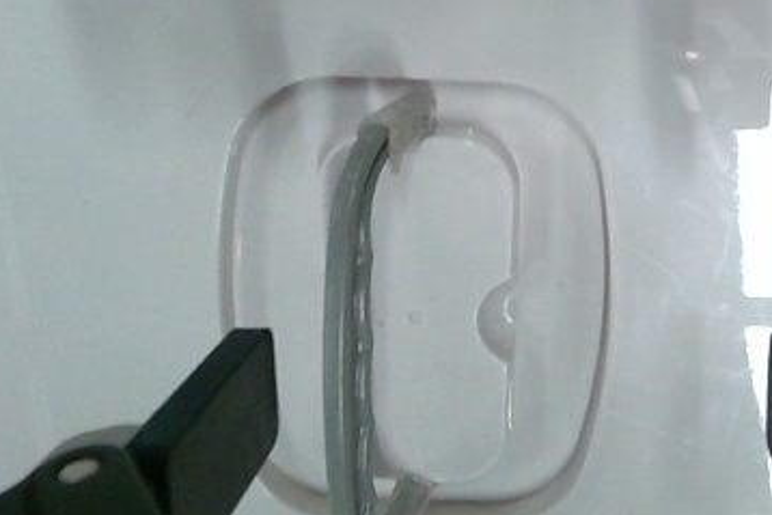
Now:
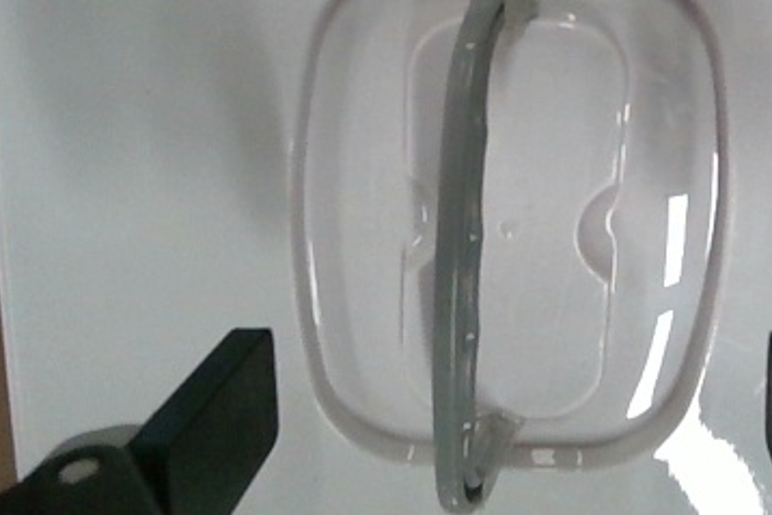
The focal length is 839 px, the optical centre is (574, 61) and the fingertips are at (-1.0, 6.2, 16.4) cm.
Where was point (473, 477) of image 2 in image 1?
out of view
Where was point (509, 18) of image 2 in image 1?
[410, 132]
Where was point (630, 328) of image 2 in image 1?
[530, 402]
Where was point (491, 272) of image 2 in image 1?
[399, 355]
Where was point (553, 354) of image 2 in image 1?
[459, 426]
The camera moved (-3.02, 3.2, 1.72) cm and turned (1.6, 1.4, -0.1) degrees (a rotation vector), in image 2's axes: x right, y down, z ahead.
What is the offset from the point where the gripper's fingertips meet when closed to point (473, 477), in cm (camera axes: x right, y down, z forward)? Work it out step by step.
Same point in image 1: out of view, so can't triangulate
Depth ≈ 19.1 cm
Right of the camera = (x − centre x) × depth / focal length = (473 − 574) × 19.1 / 839 = -2.3 cm
Down from the camera = (y − centre y) × depth / focal length = (477 − 61) × 19.1 / 839 = 9.5 cm
Offset = (right, down, depth) − fingertips = (-2.3, 9.5, 19.1) − (-1.0, 6.2, 16.4) = (-1.3, 3.3, 2.7) cm
Is that point where the fingertips would close? no
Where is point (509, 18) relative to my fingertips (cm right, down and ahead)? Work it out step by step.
Same point in image 1: (410, 132)
Lens distortion: small
Without the rotation = (410, 132) rotated by (-1.6, -1.4, 0.1) degrees = (388, 156)
Parallax in y = 156 − 18 = 138 px
Pixels from centre = 156 − 61 = 95 px
Depth = (focal length × move down − pixels from centre × move ahead) / parallax = (839 × 3.2 − 95 × 1.72) / 138 = (2684.8 − 163.4) / 138 = 2521.4 / 138 = 18.3 cm
Right of the camera = (x − centre x) × depth / focal length = (509 − 574) × 18.3 / 839 = -1.4 cm
Down from the camera = (y − centre y) × depth / focal length = (18 − 61) × 18.3 / 839 = -0.9 cm
Offset = (right, down, depth) − fingertips = (-1.4, -0.9, 18.3) − (-1.0, 6.2, 16.4) = (-0.4, -7.1, 1.9) cm
Is that point where the fingertips would close? no
